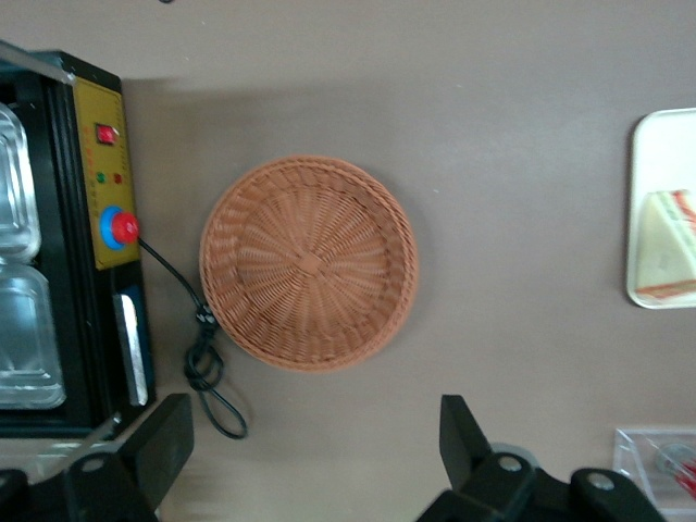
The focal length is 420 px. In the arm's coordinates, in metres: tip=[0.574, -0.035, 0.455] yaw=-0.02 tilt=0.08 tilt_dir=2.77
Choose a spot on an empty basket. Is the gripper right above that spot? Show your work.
Empty basket: pixel (309, 261)
Where the gripper would land: (364, 260)
Gap right in the image: about -0.079 m
Gap up in the image: about -0.001 m
Image right, in the arm's axes = (cos(yaw), sin(yaw)) = (cos(-0.02), sin(-0.02)) = (1.000, -0.020)
Image up, in the arm's axes = (-sin(yaw), cos(yaw)) = (0.020, 1.000)
Move = gap right * image right + gap up * image up = -0.079 * (1.000, -0.020) + (-0.001) * (0.020, 1.000) = (-0.079, 0.001) m
Target = tip + move = (0.574, -0.035) + (-0.079, 0.001) = (0.495, -0.034) m
Length of the move = sqrt((-0.079)^2 + 0.001^2) = 0.079 m
Lined up (within 0.02 m)? 0.079 >= 0.02, so no
